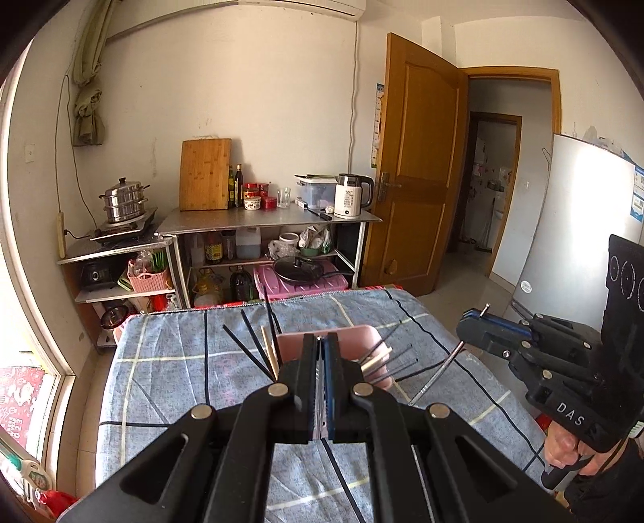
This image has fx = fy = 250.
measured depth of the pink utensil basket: 0.36 m.
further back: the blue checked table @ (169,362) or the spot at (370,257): The spot at (370,257).
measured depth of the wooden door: 1.38 m.
